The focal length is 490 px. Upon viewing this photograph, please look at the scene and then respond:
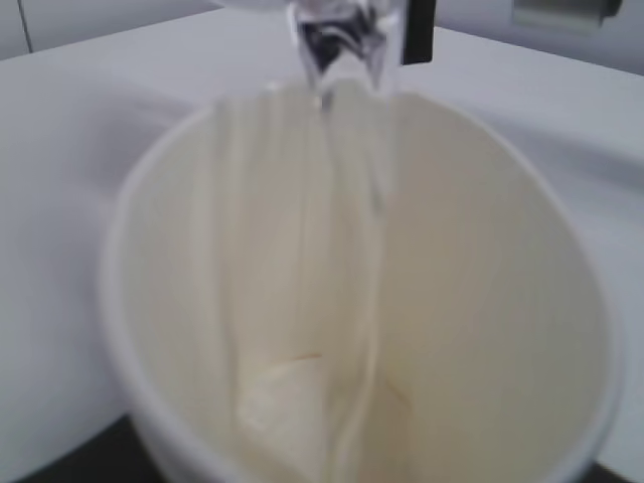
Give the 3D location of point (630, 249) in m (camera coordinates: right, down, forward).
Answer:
(0.153, 0.012, 0.247)

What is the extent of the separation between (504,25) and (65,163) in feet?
1.784

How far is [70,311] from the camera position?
17.7 centimetres

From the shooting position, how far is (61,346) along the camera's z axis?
164 millimetres

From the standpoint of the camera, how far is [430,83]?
434mm

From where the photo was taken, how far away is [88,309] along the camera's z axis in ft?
0.586

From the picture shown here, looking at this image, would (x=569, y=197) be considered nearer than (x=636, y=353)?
No

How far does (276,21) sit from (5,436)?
0.503 metres

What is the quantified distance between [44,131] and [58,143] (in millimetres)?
18

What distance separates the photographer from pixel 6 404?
0.477 feet

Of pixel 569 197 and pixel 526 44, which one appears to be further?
pixel 526 44

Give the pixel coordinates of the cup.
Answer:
(404, 303)

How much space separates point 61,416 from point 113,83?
0.272 meters

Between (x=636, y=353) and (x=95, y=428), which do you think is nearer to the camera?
(x=95, y=428)

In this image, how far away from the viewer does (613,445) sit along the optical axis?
154 millimetres

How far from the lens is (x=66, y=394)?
0.150 m

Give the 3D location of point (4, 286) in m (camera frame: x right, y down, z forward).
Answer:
(-0.117, 0.023, 0.184)

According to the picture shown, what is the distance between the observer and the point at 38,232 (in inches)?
8.32
